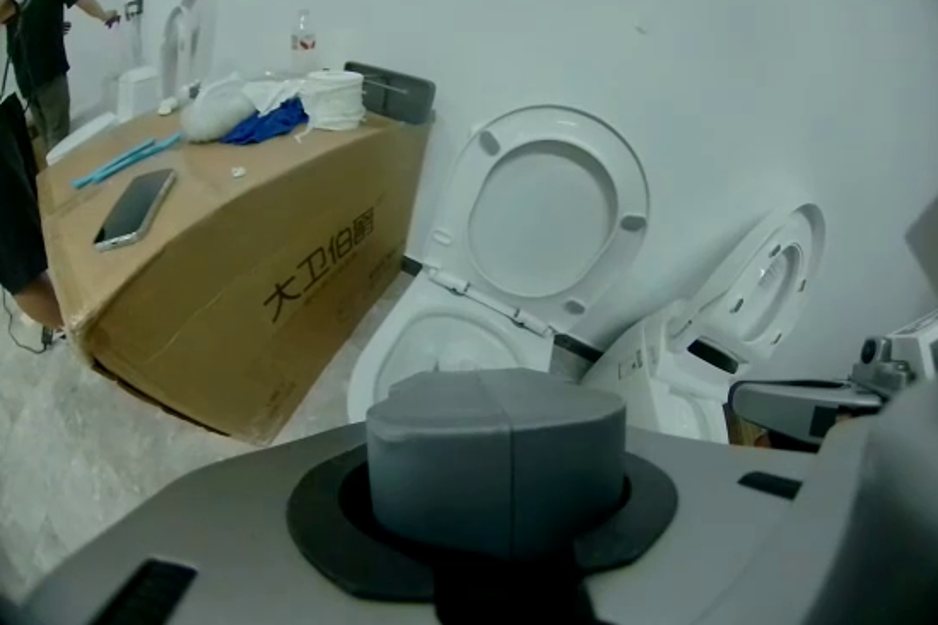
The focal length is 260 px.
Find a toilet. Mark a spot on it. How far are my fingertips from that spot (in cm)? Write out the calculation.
Where the fingertips would meet: pixel (501, 399), depth ≈ 11.0 cm
Toilet: pixel (540, 222), depth ≈ 44.7 cm
Ahead = object depth - fingertip depth = 44.7 - 11.0 = 33.7 cm
Right of the fingertips ≈ 9.4 cm
Down from the fingertips ≈ -15.6 cm
Straight-line distance = √(ahead² + right² + down²) = √(33.7² + 9.4² + (-15.6)²) = 38.3 cm
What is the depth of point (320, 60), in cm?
55.6
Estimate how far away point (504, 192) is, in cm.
43.2
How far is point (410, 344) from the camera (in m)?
0.559
